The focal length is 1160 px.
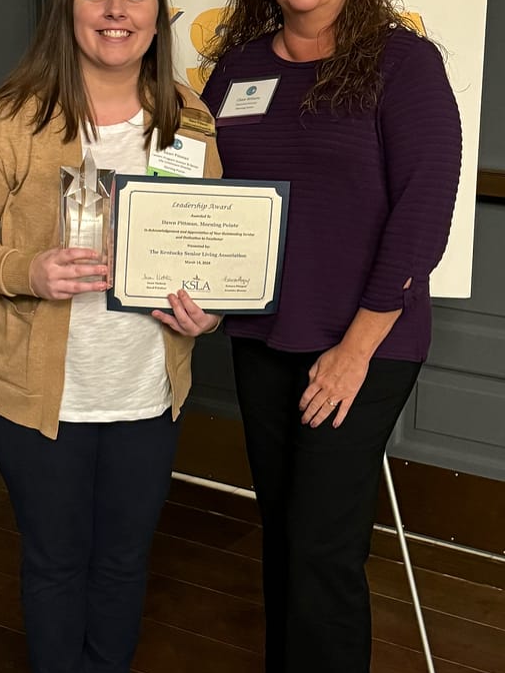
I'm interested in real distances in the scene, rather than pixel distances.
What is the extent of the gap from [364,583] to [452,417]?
115 cm

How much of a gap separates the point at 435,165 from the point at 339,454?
0.49 metres

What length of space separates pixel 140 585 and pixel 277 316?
0.59 meters

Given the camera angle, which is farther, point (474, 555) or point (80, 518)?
point (474, 555)

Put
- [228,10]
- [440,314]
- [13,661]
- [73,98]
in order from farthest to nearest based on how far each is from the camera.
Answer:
[440,314] > [13,661] > [228,10] > [73,98]

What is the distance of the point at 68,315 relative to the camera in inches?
73.0

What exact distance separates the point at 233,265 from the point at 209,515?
1.64 m

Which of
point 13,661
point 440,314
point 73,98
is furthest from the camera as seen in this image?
point 440,314

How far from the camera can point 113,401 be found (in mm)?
1915

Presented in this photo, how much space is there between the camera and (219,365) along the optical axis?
344cm

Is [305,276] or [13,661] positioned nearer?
[305,276]

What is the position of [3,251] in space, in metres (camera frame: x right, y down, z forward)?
(-0.39, -0.14, 1.82)

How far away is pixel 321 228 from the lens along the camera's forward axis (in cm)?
182

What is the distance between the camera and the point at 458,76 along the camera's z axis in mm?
2416

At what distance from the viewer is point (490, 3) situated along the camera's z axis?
2.83 meters

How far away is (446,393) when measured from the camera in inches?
122

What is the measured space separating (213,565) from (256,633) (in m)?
0.36

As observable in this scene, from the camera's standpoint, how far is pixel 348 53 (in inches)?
69.4

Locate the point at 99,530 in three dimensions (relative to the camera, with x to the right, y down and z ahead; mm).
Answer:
(-270, 343, 2047)

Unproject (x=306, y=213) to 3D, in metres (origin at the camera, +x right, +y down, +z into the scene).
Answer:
(0.09, -0.20, 1.82)

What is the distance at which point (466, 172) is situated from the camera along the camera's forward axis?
248 centimetres

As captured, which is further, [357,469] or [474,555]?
[474,555]

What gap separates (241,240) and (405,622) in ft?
4.37
